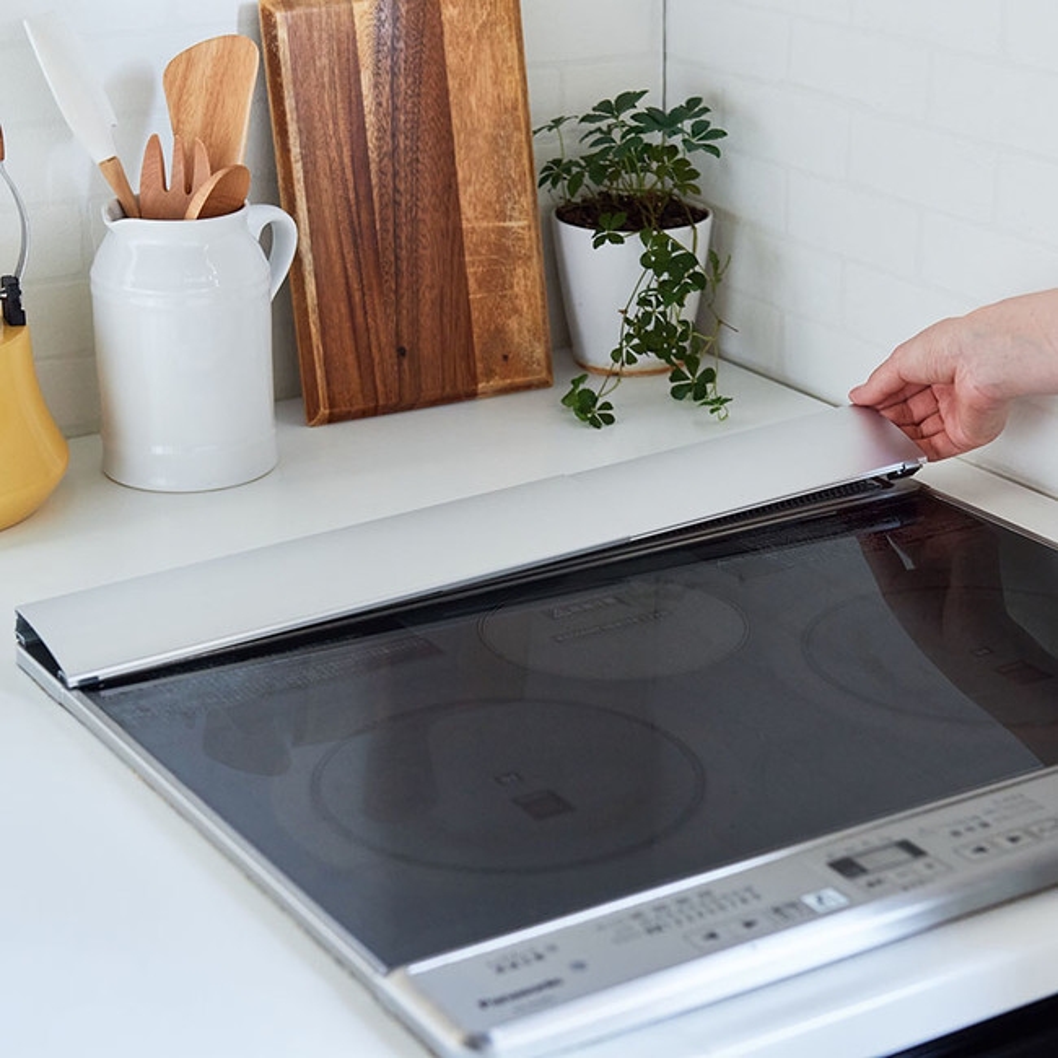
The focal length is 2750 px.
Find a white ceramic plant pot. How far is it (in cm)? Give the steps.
Location: (611, 290)
Edge pixels: (573, 357), (710, 212)
Apparent size = sqrt((710 - 573)^2 + (357 - 212)^2) = 199 px
Physical size ≈ 15.0 cm
Depth = focal length * physical size / apparent size = 2750 * 15.0 / 199 = 207.3 cm
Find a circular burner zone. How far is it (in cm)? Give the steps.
Location: (507, 786)
Edge pixels: (311, 790), (702, 783)
Apparent size = sqrt((702 - 311)^2 + (790 - 783)^2) = 391 px
Physical size ≈ 21.0 cm
Depth = focal length * physical size / apparent size = 2750 * 21.0 / 391 = 147.7 cm
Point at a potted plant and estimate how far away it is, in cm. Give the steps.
Location: (635, 249)
Edge pixels: (612, 422), (625, 93)
Apparent size = sqrt((625 - 612)^2 + (422 - 93)^2) = 329 px
Physical size ≈ 24.6 cm
Depth = focal length * physical size / apparent size = 2750 * 24.6 / 329 = 205.6 cm
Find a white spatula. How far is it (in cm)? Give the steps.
Location: (80, 100)
Edge pixels: (39, 15), (135, 215)
Apparent size = sqrt((135 - 39)^2 + (215 - 15)^2) = 222 px
Physical size ≈ 14.7 cm
Depth = focal length * physical size / apparent size = 2750 * 14.7 / 222 = 182.1 cm
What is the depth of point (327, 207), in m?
1.960
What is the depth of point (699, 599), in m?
1.689
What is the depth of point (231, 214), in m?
1.832
